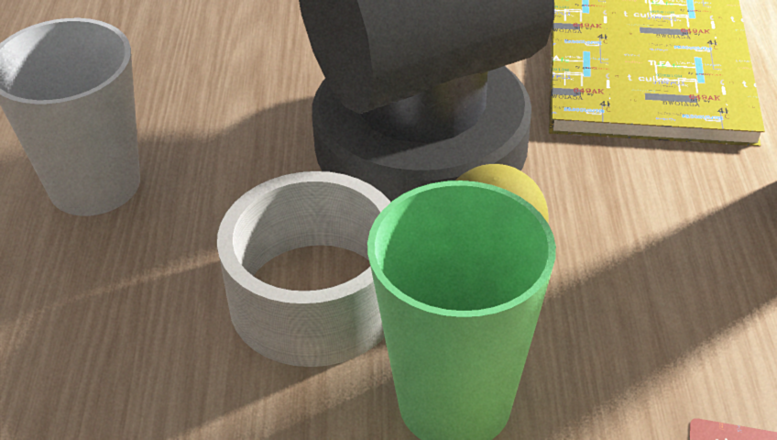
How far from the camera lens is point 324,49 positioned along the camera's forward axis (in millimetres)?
587

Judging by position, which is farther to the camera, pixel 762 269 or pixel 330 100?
pixel 330 100

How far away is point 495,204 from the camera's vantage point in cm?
46.9

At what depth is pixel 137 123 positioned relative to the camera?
2.208 feet

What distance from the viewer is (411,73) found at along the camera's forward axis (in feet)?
1.79

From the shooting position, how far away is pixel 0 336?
1.816ft

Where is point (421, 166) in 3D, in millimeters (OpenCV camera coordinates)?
(18, -29, 587)

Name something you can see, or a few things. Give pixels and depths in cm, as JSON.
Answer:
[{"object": "cup", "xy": [79, 127], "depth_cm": 56.1}]

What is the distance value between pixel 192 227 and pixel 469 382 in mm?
220

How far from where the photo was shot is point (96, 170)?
0.59 m

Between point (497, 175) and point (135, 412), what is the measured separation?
21.3 centimetres

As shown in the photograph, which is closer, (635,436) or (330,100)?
(635,436)

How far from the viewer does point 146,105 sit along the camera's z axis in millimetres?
685

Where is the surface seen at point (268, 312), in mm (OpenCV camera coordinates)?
(-57, 44, 512)

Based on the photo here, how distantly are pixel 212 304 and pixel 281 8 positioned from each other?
27.4cm

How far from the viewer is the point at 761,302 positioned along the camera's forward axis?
1.836 feet

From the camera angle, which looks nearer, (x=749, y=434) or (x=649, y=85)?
(x=749, y=434)

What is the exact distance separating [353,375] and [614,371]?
0.421 feet
